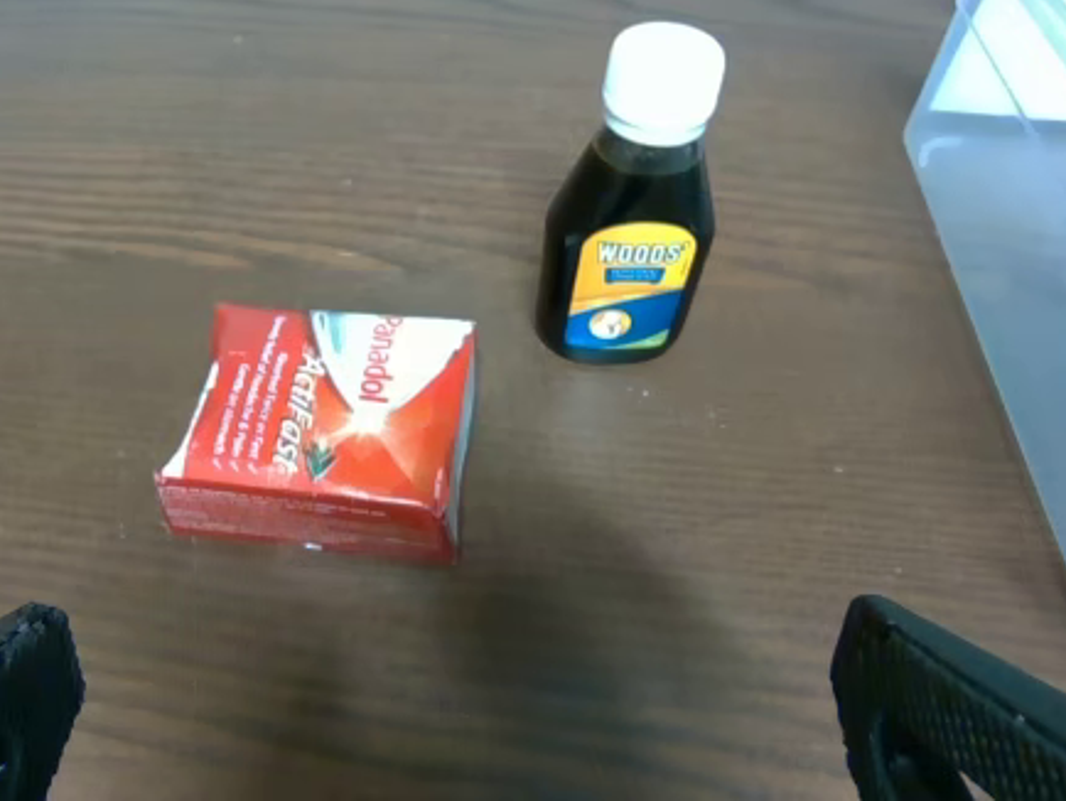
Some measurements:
If the robot shifts sideways to the camera's right, does it go away from or toward the box located at <1059, 136>?
toward

If a pan meant to centre the box located at <1059, 136> went the right way but far too far, which edge of the view would the box located at <1059, 136> drift toward, left or right?
left

If you cut the photo in half but wanted to keep the red carton located at <318, 460>, which half would you throw away, left or right?
right

